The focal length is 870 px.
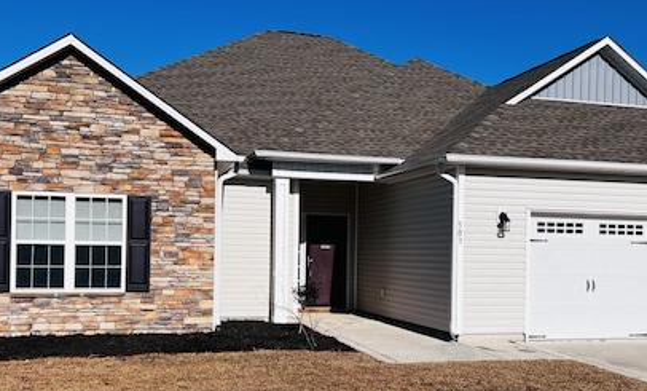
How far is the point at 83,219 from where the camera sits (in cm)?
1350

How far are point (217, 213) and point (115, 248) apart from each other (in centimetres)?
170

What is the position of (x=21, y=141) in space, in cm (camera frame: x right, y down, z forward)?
(-456, -82, 1340)

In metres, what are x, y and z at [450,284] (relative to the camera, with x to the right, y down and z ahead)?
(2.07, 1.46, 14.15)

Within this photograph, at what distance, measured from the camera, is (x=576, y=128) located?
15936 mm

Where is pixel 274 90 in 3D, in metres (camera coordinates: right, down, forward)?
(-1.11, -2.41, 19.95)

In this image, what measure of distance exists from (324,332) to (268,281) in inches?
94.5

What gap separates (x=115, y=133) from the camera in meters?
13.8

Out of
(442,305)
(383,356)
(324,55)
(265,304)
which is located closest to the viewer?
(383,356)

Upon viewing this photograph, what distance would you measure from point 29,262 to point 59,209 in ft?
2.93

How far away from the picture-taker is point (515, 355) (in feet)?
41.8

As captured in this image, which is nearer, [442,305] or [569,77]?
[442,305]

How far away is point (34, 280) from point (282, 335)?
3877 mm

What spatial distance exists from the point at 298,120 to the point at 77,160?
5.84 m

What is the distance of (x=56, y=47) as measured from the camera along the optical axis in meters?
13.4

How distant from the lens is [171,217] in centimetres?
1397

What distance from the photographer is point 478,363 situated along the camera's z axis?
38.7 feet

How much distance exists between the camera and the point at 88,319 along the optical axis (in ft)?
44.6

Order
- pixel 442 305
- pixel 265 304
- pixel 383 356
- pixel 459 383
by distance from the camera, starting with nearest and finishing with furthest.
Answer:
pixel 459 383
pixel 383 356
pixel 442 305
pixel 265 304

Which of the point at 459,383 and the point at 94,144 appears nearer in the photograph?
the point at 459,383

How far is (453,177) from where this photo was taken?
553 inches

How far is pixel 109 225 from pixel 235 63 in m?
8.83
